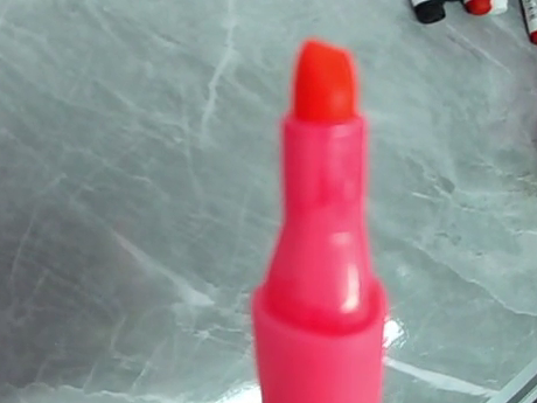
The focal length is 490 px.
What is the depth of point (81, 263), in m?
0.15
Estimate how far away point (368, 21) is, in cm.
22.2
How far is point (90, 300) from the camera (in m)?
0.15
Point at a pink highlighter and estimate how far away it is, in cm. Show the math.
Position in the image: (320, 301)
Opposite edges: (260, 286), (381, 286)
Span in the image = 381 − 260 = 121 px
Real span ≈ 1.2 cm
Depth = focal length × real span ÷ span in the image = 490 × 1.2 ÷ 121 = 4.9 cm
